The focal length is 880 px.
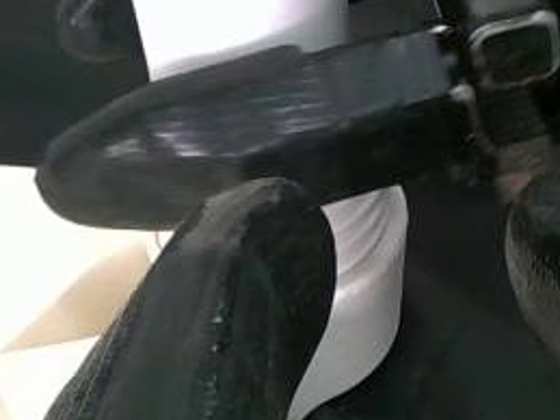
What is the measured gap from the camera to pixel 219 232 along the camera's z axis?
82mm

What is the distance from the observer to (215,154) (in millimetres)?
124

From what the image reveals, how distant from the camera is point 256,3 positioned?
0.13m

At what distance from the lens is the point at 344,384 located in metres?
0.20

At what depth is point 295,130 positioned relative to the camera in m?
0.12

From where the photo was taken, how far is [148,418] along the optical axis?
0.205ft

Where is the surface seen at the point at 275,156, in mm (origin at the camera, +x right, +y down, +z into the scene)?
(0, -8, 124)

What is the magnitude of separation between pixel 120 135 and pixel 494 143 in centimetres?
5.5

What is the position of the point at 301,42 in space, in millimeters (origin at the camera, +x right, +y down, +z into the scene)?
(4, -27, 139)

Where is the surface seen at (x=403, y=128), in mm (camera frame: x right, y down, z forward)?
(18, -12, 125)

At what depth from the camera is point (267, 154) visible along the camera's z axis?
124mm

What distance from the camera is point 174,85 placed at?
5.09 inches

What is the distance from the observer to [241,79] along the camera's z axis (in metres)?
0.13
